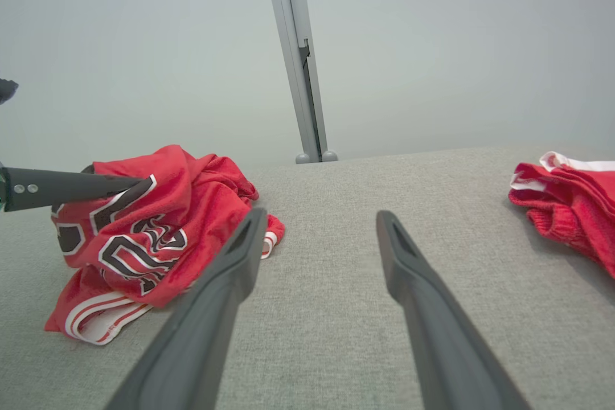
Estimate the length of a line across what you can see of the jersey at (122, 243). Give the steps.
Real span ≈ 17.5 cm
Edge pixels: (49, 330), (196, 158)
Span in pixels = √((196 - 49)² + (330 - 158)²) = 226 px
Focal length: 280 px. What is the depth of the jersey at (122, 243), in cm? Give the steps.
Depth = focal length × real span / span in pixels = 280 × 17.5 / 226 = 21.7 cm
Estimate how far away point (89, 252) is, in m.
0.178
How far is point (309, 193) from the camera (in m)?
0.336
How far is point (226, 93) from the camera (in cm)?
64.3
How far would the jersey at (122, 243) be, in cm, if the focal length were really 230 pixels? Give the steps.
Depth = focal length × real span / span in pixels = 230 × 17.5 / 226 = 17.8 cm
